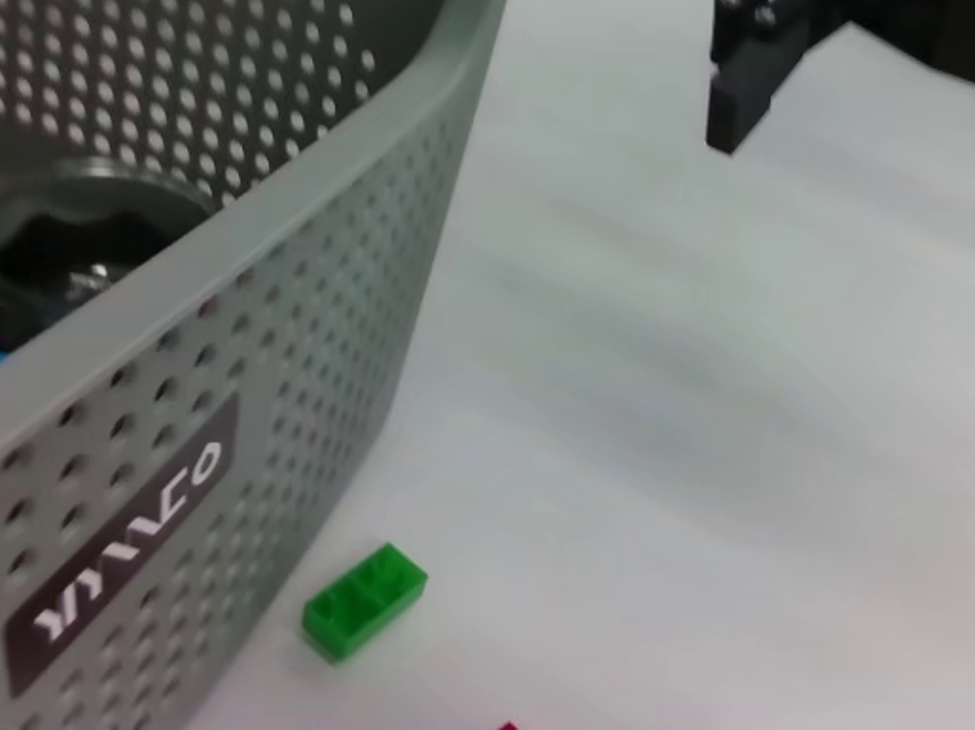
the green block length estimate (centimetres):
3.5
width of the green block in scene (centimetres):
1.8
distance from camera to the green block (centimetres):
30.5
